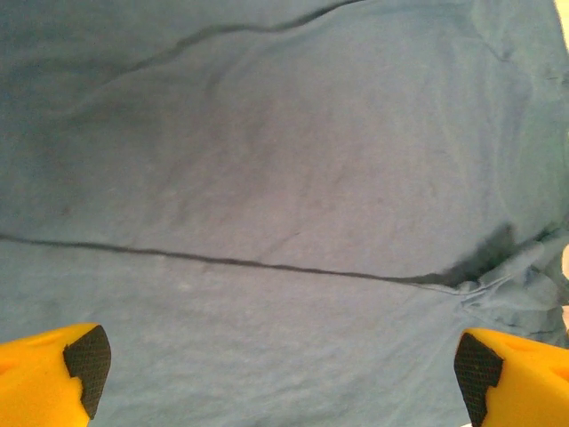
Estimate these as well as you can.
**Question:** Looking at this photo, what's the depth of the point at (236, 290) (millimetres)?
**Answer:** approx. 183 millimetres

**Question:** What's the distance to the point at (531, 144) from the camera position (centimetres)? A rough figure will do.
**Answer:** approx. 34 centimetres

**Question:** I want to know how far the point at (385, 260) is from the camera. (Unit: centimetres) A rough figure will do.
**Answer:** approx. 24 centimetres

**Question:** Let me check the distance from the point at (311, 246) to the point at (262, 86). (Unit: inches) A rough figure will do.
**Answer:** approx. 4 inches

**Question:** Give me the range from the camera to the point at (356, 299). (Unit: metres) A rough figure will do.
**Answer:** approx. 0.23 metres

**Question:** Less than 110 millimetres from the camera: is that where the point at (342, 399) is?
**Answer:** nope

